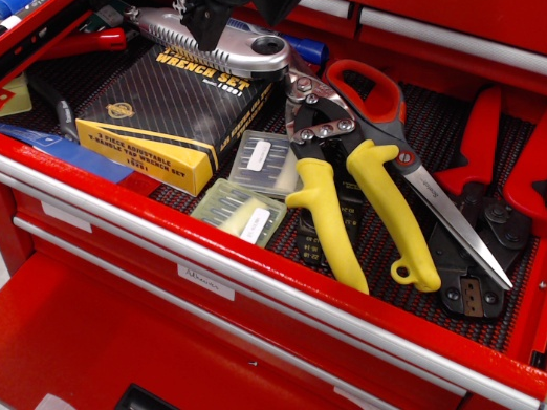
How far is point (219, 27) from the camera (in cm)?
34.2
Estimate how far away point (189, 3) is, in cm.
32.5
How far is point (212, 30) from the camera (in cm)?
34.0
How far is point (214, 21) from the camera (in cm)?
33.1
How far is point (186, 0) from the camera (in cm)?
32.5
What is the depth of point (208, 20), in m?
0.333
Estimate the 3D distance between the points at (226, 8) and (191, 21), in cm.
4.3
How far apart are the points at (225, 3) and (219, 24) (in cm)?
1.3
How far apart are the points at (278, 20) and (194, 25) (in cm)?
5.9
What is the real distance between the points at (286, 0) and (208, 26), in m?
0.067
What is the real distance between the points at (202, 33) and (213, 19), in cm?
1.5
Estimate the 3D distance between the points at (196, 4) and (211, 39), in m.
0.027
